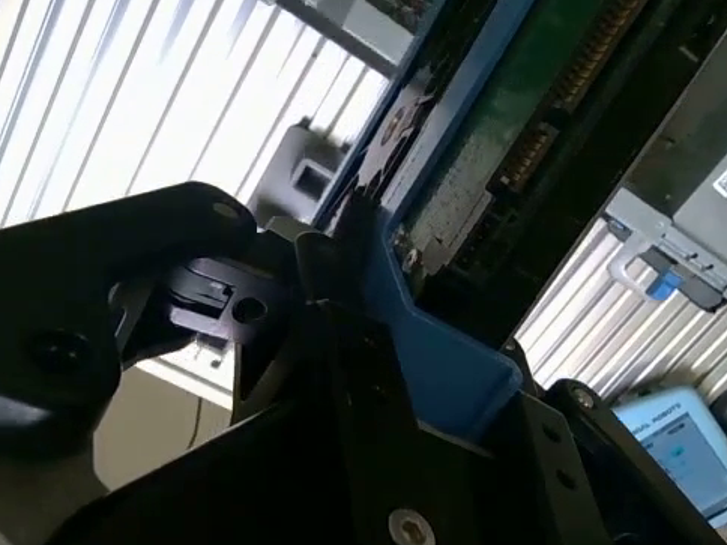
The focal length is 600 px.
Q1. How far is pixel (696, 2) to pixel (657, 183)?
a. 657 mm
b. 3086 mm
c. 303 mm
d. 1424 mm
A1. c

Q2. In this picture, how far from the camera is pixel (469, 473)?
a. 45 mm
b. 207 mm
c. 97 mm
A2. c

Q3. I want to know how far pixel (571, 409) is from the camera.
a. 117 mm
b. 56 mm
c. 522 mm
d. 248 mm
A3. a

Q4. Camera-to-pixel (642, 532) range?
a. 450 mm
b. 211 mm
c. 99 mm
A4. c

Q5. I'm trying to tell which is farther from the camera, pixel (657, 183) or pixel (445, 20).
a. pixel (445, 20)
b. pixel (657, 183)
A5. b

